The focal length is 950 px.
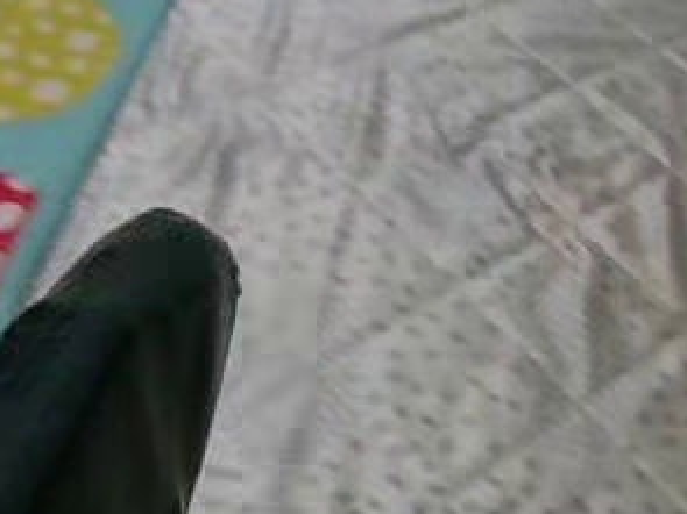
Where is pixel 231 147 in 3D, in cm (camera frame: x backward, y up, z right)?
(-59.3, 6.7, -6.6)

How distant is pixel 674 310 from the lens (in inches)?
21.78

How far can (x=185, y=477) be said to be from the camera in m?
0.090

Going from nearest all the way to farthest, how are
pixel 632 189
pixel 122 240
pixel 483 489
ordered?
pixel 122 240, pixel 483 489, pixel 632 189

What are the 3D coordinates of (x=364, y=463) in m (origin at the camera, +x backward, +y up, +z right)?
(-0.470, -0.102, 0.012)

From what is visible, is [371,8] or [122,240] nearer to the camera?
[122,240]

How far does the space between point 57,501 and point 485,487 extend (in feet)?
1.396

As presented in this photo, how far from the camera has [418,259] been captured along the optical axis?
55.5 cm

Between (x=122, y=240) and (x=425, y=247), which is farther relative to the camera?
(x=425, y=247)

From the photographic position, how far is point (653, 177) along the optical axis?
2.051 ft

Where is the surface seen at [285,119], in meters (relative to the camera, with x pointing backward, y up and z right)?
(-0.614, 0.088, -0.035)

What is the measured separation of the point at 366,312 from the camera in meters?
0.527

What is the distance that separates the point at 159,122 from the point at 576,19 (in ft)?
1.111

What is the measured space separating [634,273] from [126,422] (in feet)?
1.743

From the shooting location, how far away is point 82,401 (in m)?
0.068

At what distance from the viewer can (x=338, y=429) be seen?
1.578ft

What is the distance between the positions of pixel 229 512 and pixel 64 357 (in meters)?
0.395

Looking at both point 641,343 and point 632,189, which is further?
point 632,189

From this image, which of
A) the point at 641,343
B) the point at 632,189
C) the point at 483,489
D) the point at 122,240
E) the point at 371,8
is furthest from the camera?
the point at 371,8

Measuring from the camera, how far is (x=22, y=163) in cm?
55.8

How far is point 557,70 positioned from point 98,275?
0.643 m

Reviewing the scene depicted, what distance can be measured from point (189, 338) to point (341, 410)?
0.406 meters

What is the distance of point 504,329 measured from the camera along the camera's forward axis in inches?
20.86
